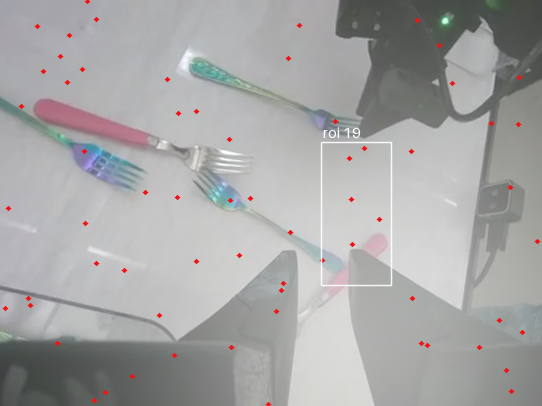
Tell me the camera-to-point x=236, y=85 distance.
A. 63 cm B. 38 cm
B
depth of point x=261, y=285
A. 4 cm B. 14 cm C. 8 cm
C
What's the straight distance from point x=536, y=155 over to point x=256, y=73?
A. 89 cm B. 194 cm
B
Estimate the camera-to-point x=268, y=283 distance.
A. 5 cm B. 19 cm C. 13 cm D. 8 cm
D
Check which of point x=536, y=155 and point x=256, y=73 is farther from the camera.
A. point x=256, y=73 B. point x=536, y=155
B
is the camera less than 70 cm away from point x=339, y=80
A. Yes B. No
A
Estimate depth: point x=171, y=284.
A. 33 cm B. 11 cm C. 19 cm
A
